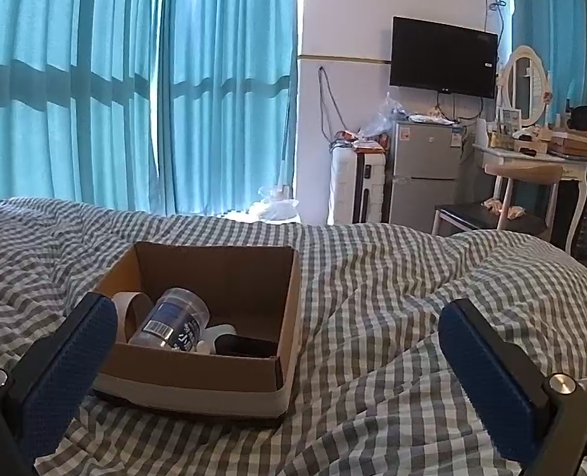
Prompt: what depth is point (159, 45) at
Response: 84.6 inches or so.

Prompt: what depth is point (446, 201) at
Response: 81.7 inches or so.

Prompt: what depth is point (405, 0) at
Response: 79.1 inches or so.

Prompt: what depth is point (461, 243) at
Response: 28.7 inches or so.

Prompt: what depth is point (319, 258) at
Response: 25.4 inches or so.

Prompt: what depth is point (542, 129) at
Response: 83.1 inches or so.

